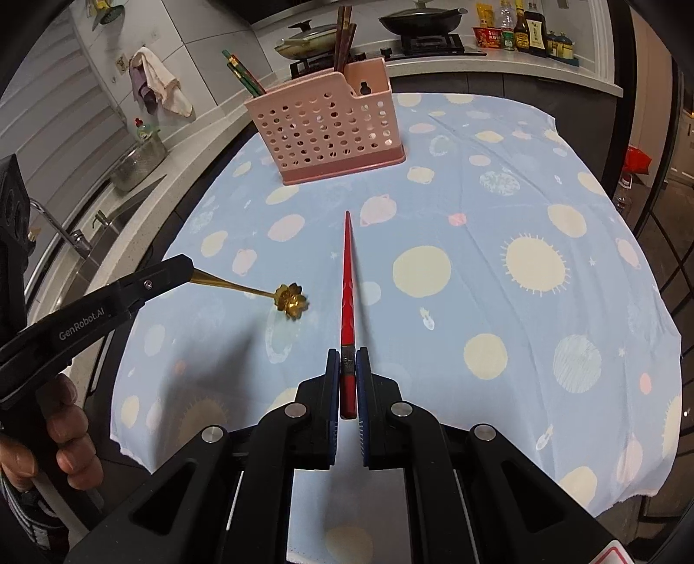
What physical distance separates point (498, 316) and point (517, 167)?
22.6 cm

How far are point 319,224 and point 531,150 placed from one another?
327 millimetres

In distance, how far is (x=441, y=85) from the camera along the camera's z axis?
1.957ft

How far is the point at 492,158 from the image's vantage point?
0.29m

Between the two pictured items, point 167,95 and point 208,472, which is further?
point 167,95

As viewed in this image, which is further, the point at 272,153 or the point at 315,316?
the point at 272,153

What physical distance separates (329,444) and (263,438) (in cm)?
1.7

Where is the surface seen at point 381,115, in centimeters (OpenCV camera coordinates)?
(4.1, -22.1, 28.3)

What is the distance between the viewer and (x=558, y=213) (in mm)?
218

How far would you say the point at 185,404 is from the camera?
0.701 feet

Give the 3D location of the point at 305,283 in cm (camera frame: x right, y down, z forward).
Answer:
(-4.1, -0.8, 25.4)

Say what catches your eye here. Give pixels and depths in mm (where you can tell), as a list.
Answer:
- sauce bottles [522,33]
- red chopstick [347,277]
- pink utensil holder [330,129]: 296 mm
- gold spoon [291,296]: 228 mm

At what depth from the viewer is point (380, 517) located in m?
0.13

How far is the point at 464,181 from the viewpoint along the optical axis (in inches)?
10.95

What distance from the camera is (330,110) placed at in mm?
273

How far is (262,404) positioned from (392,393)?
15.3 cm

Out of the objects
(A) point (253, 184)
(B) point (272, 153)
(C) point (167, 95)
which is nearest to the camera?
(B) point (272, 153)

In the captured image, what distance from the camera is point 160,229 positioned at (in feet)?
1.38
